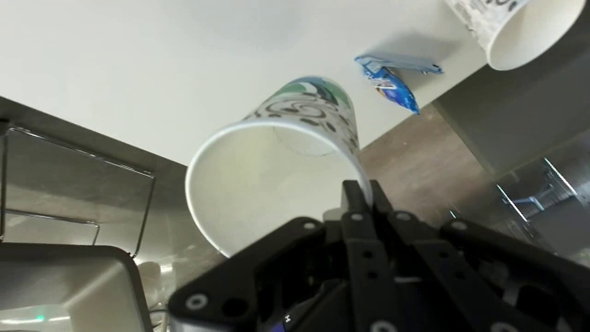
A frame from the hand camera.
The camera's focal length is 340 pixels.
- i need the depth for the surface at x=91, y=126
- The depth is 14.8 in.
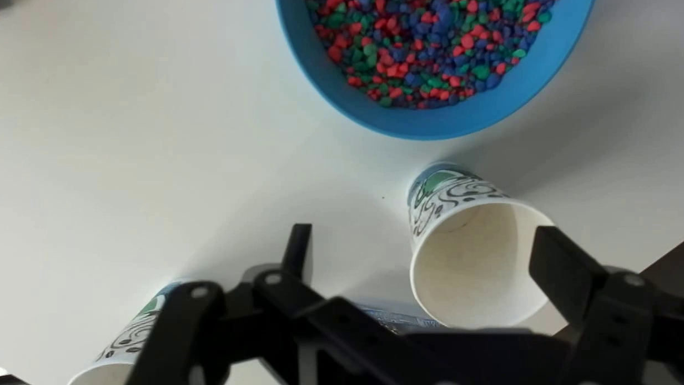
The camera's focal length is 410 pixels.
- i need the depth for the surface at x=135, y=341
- The depth is 10.8 in.
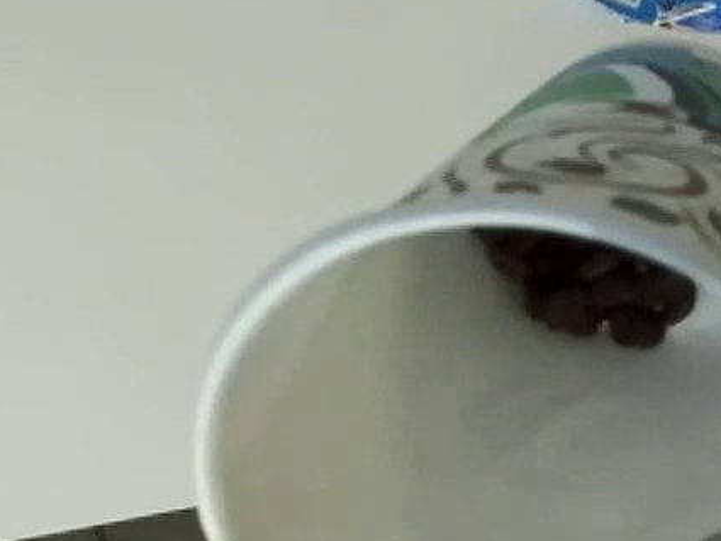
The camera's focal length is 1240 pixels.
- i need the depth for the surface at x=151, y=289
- The depth is 18.5 in.
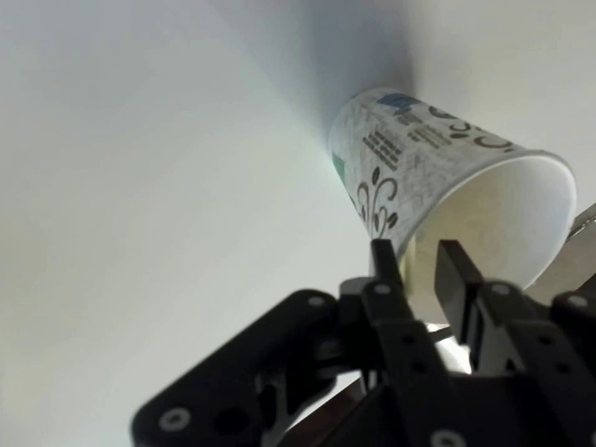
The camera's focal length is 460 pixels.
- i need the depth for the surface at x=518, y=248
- The depth is 8.5 in.
